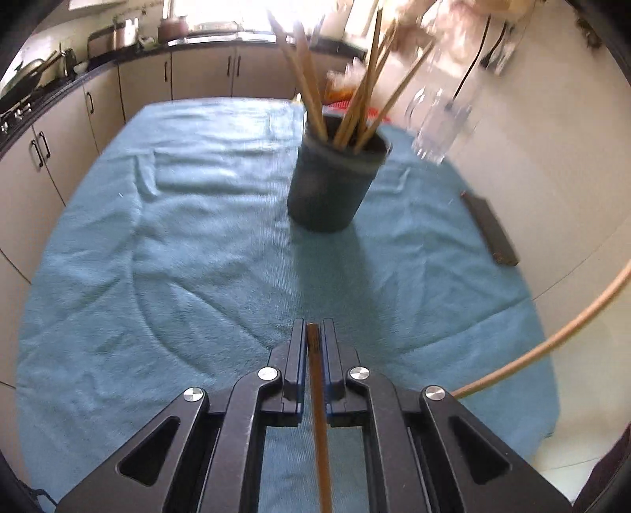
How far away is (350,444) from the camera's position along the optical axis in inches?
5.66

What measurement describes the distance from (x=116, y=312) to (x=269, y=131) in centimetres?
34.2

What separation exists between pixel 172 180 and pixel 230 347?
0.697 feet

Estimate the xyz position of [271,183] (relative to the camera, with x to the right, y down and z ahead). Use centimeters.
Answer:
(-5.1, -9.5, 27.9)

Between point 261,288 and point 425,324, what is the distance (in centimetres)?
16.2

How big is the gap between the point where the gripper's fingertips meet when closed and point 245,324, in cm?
7.5

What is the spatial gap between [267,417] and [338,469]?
0.124 metres

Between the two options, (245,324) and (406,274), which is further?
(406,274)

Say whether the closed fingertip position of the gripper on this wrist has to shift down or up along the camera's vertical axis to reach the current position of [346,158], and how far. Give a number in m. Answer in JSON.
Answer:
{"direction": "up", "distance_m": 0.116}

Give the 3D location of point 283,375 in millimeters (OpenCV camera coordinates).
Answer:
(-11, 40, 80)

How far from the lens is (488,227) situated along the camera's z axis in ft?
1.153

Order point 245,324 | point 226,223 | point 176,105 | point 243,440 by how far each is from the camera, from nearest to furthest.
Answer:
point 243,440 < point 245,324 < point 226,223 < point 176,105

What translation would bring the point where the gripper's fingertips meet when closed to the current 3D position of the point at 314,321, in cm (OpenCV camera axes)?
(0.1, 1.4, 6.7)

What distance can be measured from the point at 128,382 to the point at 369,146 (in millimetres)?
299

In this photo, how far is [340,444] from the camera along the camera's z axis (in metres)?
0.143

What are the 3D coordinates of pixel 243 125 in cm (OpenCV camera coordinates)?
(-11.9, -23.2, 35.1)

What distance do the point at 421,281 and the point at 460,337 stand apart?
0.078 meters

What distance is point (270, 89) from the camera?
1.122 m

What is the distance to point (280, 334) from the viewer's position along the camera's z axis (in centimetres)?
18.4

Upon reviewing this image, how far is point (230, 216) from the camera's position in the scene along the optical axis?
9.31 inches

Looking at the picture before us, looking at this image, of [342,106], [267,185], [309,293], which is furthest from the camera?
[342,106]

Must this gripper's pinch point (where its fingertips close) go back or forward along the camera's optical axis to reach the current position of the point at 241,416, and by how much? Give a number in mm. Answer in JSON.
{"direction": "back", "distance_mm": 73}

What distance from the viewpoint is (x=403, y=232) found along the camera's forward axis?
28.7 centimetres

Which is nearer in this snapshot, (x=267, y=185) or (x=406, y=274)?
(x=406, y=274)

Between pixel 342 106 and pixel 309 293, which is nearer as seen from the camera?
pixel 309 293

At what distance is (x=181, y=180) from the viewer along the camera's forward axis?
0.249 m

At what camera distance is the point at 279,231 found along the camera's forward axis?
0.789 ft
